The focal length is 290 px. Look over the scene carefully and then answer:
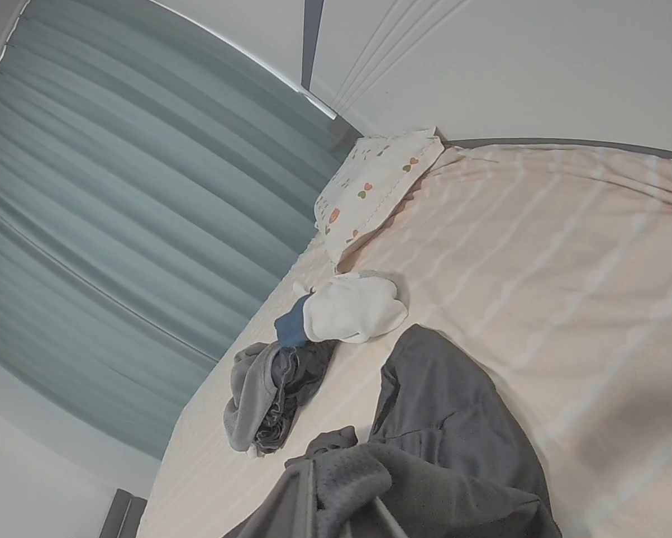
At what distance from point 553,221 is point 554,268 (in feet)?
0.244

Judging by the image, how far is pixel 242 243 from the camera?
1671mm

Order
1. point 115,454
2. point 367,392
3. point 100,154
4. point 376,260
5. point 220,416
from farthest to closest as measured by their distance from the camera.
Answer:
1. point 115,454
2. point 100,154
3. point 220,416
4. point 376,260
5. point 367,392

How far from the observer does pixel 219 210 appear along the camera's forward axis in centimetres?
158.5

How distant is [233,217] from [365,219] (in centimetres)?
111.1

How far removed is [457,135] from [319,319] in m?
0.484

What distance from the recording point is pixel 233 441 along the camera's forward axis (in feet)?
1.546

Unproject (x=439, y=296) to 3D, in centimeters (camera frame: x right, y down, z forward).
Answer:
(15.2, 3.7, 41.4)

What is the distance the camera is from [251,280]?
1.757 metres

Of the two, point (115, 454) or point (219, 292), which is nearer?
point (219, 292)

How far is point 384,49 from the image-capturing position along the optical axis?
0.477 meters

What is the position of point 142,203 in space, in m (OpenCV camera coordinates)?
(-1.126, -0.417, 1.493)

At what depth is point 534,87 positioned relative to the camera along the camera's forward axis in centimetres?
29.2

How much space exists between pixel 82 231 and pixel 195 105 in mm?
1074

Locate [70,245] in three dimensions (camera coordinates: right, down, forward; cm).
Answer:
(-174.5, -22.4, 148.0)

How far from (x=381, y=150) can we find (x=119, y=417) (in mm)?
2955

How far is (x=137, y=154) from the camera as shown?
139.9 centimetres

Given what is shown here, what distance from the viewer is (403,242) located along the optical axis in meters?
0.606

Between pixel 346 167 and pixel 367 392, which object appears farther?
pixel 346 167

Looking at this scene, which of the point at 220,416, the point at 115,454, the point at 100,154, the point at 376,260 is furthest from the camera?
the point at 115,454

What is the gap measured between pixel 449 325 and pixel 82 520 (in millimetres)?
3344

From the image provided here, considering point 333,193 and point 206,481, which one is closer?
point 206,481

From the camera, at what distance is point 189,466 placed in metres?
0.845
